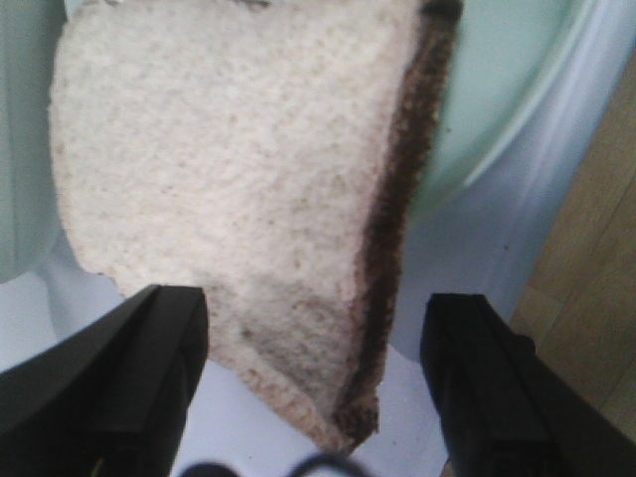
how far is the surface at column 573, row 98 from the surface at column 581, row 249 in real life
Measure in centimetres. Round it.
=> The 3D distance between the surface at column 581, row 249 and the surface at column 573, row 98 comes to 79 centimetres.
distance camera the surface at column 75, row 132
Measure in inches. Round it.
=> The surface at column 75, row 132 is at a depth of 7 inches.
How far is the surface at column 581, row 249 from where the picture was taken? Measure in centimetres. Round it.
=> The camera sees the surface at column 581, row 249 at a depth of 81 centimetres.
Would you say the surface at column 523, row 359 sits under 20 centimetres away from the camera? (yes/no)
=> yes
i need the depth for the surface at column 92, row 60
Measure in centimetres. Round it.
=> From the lens, the surface at column 92, row 60 is about 16 centimetres away.
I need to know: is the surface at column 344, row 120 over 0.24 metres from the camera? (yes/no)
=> no
